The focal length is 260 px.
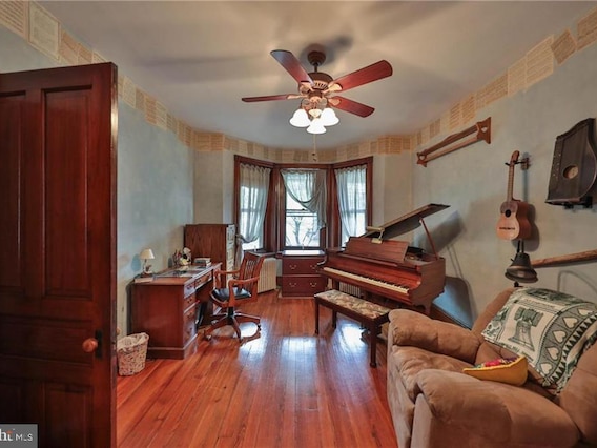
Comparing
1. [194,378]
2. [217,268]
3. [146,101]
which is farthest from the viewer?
[217,268]

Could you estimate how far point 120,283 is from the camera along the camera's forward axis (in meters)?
2.44

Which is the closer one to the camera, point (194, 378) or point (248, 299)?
point (194, 378)

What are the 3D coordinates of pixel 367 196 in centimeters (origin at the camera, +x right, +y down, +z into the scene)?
(116, -47, 443)

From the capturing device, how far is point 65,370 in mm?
1171

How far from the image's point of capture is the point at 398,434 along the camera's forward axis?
1.52 metres

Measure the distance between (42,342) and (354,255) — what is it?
277cm

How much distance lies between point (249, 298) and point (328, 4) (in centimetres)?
283

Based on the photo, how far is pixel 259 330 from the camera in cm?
325

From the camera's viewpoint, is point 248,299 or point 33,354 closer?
point 33,354

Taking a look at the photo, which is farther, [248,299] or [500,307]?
[248,299]

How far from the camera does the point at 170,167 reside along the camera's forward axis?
338 centimetres

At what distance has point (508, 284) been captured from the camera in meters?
2.30

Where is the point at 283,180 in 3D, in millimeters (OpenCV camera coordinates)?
(-289, -828, 5007)

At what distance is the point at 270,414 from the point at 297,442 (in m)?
0.30

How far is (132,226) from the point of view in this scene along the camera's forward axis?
262cm

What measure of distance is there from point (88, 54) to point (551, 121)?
3.49 metres

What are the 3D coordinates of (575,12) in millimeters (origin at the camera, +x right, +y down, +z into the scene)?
(1735, -1326, 1633)

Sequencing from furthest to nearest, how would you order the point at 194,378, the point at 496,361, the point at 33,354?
the point at 194,378, the point at 496,361, the point at 33,354

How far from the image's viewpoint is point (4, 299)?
1212 mm

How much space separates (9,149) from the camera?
1196 mm

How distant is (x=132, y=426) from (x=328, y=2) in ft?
9.71

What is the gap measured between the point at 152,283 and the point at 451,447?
8.42 feet
